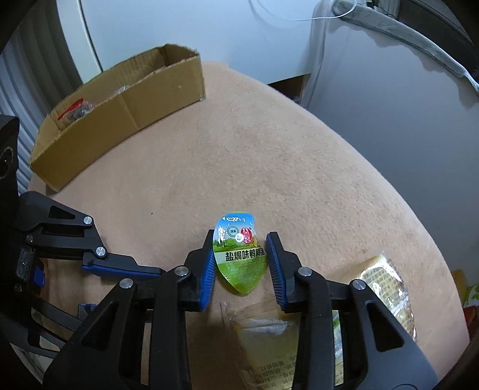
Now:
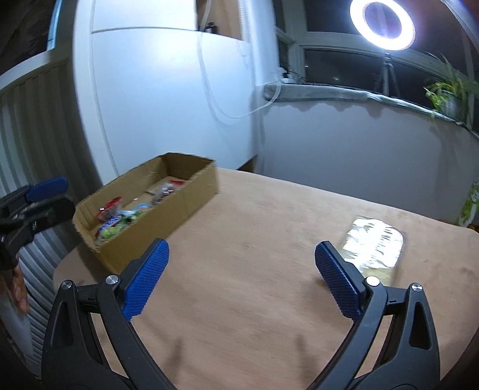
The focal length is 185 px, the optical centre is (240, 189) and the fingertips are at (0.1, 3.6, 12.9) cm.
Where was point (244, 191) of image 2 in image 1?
[234, 105]
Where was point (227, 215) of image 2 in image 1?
[186, 136]
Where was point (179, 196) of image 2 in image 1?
[119, 98]
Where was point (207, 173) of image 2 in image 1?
[176, 71]
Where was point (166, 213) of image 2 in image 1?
[102, 121]
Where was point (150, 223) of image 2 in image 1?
[83, 131]
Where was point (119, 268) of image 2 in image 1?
[58, 186]
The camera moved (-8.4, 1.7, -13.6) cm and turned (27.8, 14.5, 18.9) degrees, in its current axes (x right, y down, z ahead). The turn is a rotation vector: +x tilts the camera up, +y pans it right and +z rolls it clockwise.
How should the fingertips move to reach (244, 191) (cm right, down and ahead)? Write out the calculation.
Same point in image 1: (234, 105)
Lens distortion: small
With the camera's turn undone = (234, 105) rotated by (-27.8, -14.5, -18.9) degrees = (176, 211)
Disparity in x = 176 - 244 = -68 px
Pixels from centre = 176 - 240 = -64 px
Depth = (focal length * move right - pixels from centre * move ahead) / disparity = (185 * (-8.4) - (-64) * (-13.6)) / (-68) = (-1554 - 870.4) / (-68) = -2424.4 / (-68) = 35.7 cm
Right of the camera = (x - centre x) * depth / focal length = (244 - 240) * 35.7 / 185 = 0.8 cm
Down from the camera = (y - centre y) * depth / focal length = (191 - 189) * 35.7 / 185 = 0.4 cm
Offset = (right, down, depth) - fingertips = (0.8, 0.4, 35.7) - (0.1, 3.6, 12.9) = (0.7, -3.2, 22.8) cm
Between the fingers? no
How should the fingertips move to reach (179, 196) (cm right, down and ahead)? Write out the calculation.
Same point in image 1: (119, 98)
Lens distortion: too large to triangulate
Depth ~ 26.5 cm
Right of the camera ~ -9.1 cm
Down from the camera ~ 1.0 cm
Offset = (right, down, depth) - fingertips = (-9.1, 1.0, 26.5) - (0.1, 3.6, 12.9) = (-9.2, -2.6, 13.6) cm
Between the fingers? no
